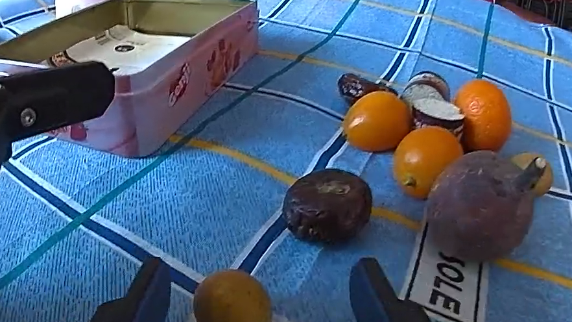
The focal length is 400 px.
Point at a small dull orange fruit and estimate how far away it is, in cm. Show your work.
Position in the image: (377, 121)
Edge pixels: (355, 147), (399, 97)
Span in pixels = √((399 − 355)² + (147 − 97)²) = 67 px
Real span ≈ 3.8 cm
Depth = focal length × real span / span in pixels = 400 × 3.8 / 67 = 22.7 cm
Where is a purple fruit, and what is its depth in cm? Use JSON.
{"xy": [481, 200], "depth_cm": 13.4}
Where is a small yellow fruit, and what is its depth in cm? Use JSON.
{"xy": [233, 302], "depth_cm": 11.6}
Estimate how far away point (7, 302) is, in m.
0.12
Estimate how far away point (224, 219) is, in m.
0.17
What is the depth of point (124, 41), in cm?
36.6
